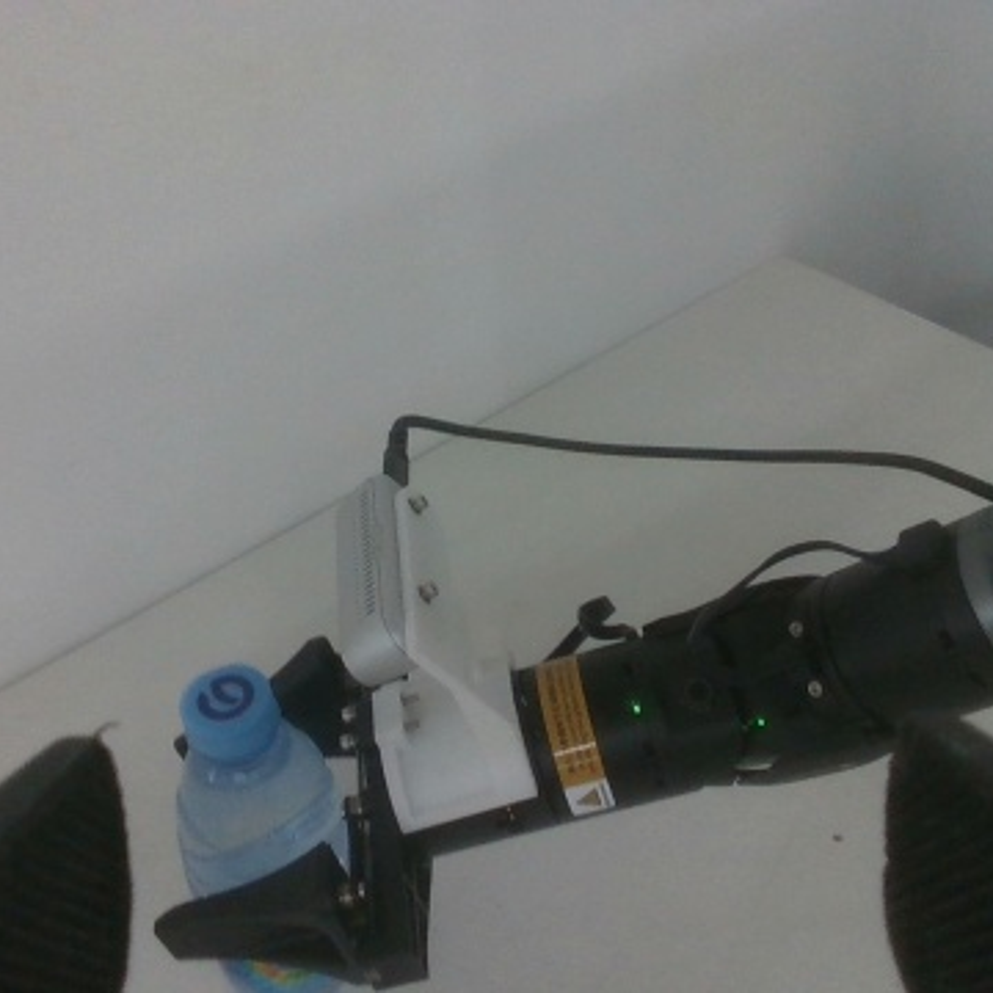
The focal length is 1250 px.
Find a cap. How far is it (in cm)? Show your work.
Pixel: (227, 701)
Opposite edges: (215, 669), (244, 758)
Span in pixels = √((244 - 215)² + (758 - 669)²) = 94 px
Physical span ≈ 3.3 cm
Distance from the camera = focal length · physical span / span in pixels = 1250 · 3.3 / 94 = 43.9 cm
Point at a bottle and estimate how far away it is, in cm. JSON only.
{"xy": [257, 801], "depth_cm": 41.6}
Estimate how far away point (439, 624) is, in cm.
41.2
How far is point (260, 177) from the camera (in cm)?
62.3
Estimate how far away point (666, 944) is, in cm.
53.2
